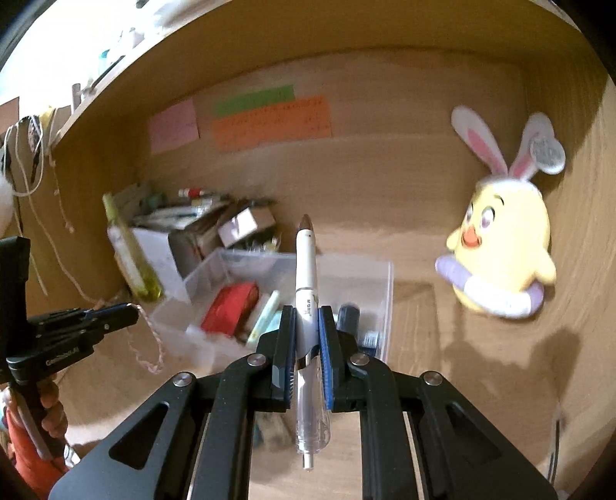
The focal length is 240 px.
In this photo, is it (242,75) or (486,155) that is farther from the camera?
(242,75)

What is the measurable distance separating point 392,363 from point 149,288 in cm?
41.8

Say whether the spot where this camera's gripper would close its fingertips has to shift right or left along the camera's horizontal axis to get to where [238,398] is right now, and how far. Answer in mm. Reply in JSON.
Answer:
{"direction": "left", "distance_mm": 20}

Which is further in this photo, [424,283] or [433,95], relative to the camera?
[424,283]

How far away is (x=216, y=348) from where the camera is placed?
0.196 meters

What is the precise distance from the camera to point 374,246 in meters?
0.395

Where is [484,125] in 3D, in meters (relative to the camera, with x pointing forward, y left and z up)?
(0.207, -0.236, 0.170)

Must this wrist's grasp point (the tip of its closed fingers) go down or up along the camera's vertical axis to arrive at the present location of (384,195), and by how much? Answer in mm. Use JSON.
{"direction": "up", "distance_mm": 129}

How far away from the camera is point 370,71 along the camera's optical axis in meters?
0.248

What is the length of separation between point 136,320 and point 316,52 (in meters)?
0.404

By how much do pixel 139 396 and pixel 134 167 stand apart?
0.500 m

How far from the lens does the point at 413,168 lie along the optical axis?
308 mm

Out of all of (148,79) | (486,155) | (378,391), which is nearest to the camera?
(378,391)

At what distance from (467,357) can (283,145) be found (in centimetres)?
39.1

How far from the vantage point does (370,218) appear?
0.373 metres

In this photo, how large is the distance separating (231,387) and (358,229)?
0.354m

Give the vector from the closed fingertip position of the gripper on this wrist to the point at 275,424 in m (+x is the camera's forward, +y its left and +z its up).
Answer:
(0.060, 0.029, -0.130)

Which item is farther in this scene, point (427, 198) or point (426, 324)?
point (427, 198)

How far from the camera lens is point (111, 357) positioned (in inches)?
10.57

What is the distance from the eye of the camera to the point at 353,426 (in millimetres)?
180

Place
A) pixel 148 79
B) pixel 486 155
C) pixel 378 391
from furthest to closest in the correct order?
pixel 148 79
pixel 486 155
pixel 378 391

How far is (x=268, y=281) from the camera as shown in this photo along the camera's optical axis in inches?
13.85

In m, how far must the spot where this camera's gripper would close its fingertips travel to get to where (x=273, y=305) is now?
0.198

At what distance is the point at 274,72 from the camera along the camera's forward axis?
0.925ft

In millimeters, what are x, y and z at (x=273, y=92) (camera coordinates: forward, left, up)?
(300, 45, 250)

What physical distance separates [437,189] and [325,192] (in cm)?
17.9

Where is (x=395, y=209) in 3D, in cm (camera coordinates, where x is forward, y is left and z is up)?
(35.1, -14.6, 7.3)
